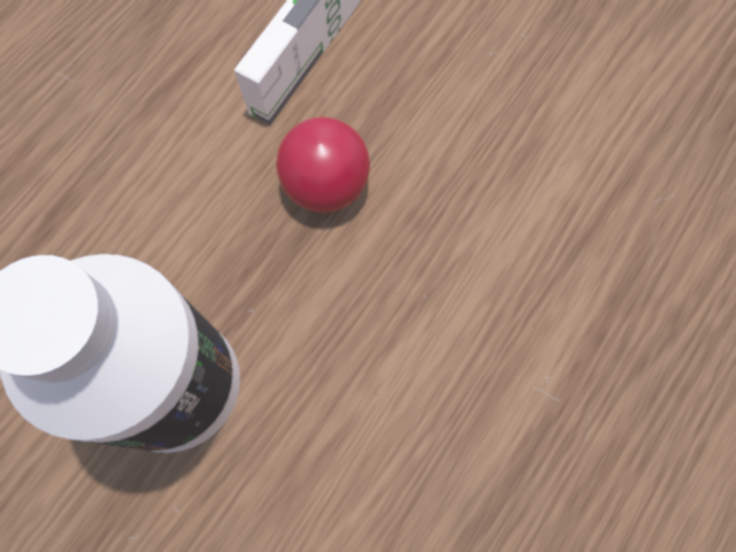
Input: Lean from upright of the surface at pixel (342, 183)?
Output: around 34°
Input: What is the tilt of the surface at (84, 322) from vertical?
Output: around 90°
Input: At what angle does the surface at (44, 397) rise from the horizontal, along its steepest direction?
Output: around 58°
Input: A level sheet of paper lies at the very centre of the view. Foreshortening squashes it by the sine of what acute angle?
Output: around 73°
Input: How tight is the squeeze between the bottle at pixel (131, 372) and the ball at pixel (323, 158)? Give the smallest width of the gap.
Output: around 0.061 meters
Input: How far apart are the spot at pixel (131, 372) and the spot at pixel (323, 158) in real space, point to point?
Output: around 0.118 meters
